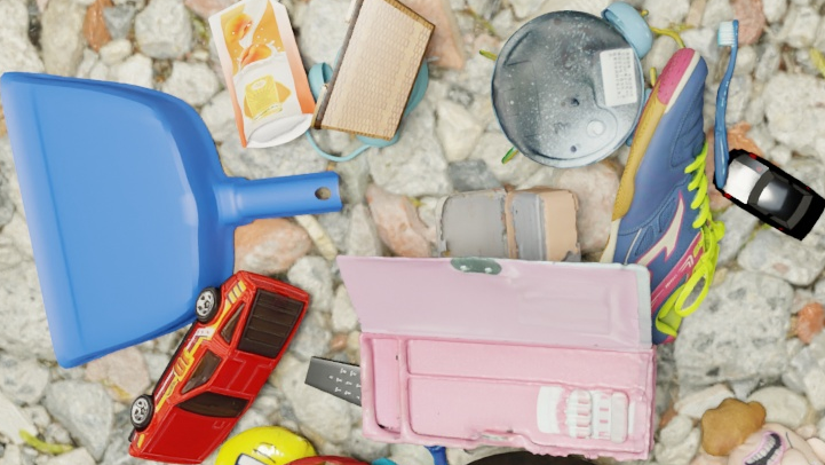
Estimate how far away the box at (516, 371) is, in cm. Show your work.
Edge pixels: (360, 351), (655, 363)
Physical size ≈ 22.3 cm
Size in pixels = √((655 − 360)² + (363 − 351)²) = 295 px
Focal length ≈ 1050 px
Distance = focal length × physical size ÷ size in pixels = 1050 × 22.3 ÷ 295 = 79.4 cm
